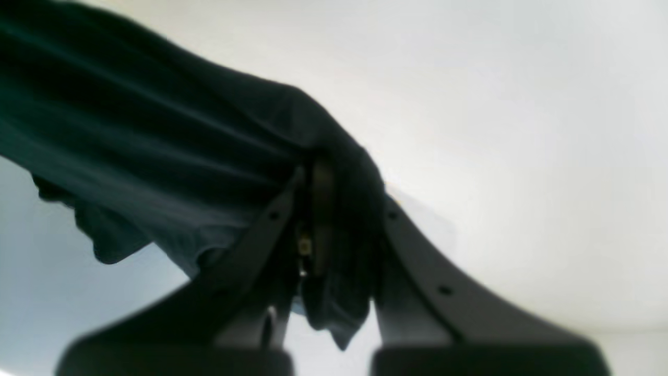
Compare the depth of the spot at (x=409, y=254) and the spot at (x=466, y=319); which is closer to the camera?
spot at (x=466, y=319)
What's the distance to the spot at (x=239, y=265) from the camera position, in mm? Digits only.
67
Give the depth of the spot at (x=237, y=272) relative to the camera. Measure in mm. Digits only.
65
Kindly provide the distance between the spot at (x=466, y=319) and the spot at (x=247, y=262). Measure in mm. Digits only.
48
What depth does the camera see the spot at (x=255, y=263) at, in mm? Digits only.
68
How far does the camera sit from the spot at (x=247, y=262), in mm? Digits only.
68
How far would I have to move to get from the spot at (x=239, y=265) to the spot at (x=237, y=272) in a straight line, in mm? Digits only.
3
